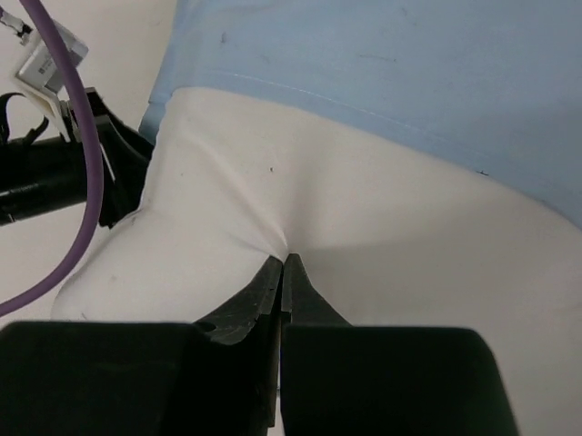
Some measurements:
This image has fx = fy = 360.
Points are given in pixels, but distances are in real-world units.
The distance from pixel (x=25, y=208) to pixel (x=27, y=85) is 9 centimetres.
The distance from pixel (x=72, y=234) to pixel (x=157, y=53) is 25 centimetres.
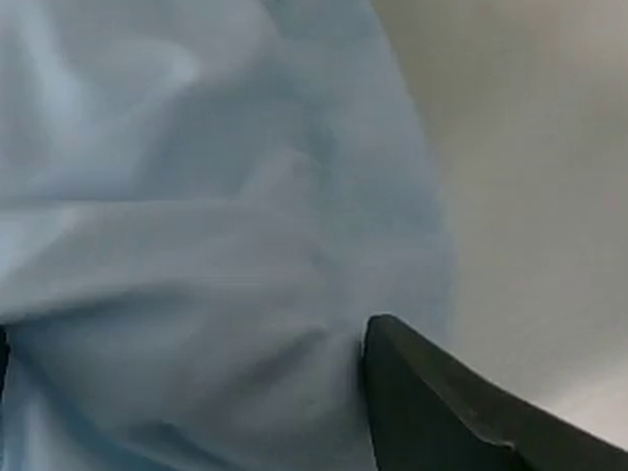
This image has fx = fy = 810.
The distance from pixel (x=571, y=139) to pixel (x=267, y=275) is 20 centimetres.
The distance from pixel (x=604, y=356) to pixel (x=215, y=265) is 22 centimetres.
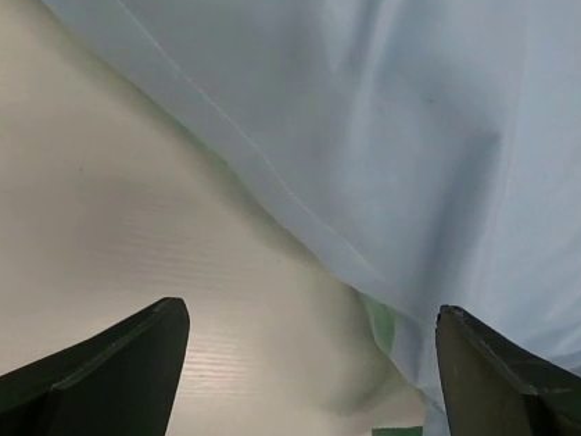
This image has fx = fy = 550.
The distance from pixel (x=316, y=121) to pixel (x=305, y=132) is 1 centimetre.
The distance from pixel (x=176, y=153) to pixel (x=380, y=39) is 18 centimetres.
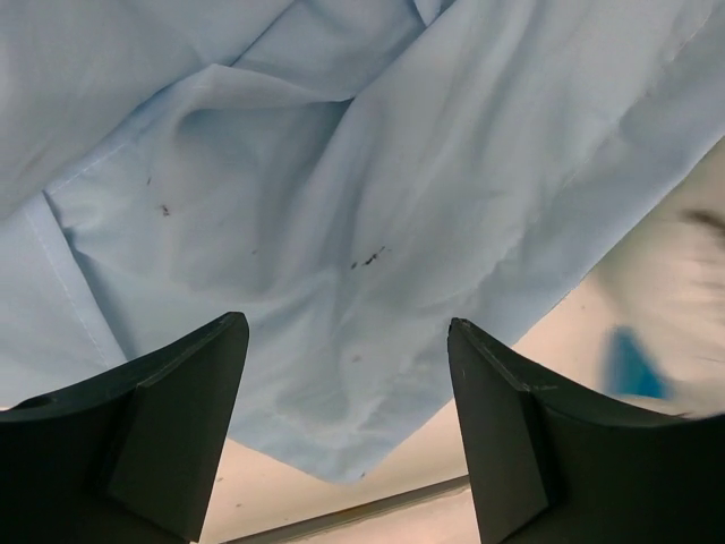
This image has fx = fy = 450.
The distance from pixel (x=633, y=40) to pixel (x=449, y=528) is 45 centimetres.
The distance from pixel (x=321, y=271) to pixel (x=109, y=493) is 18 centimetres.
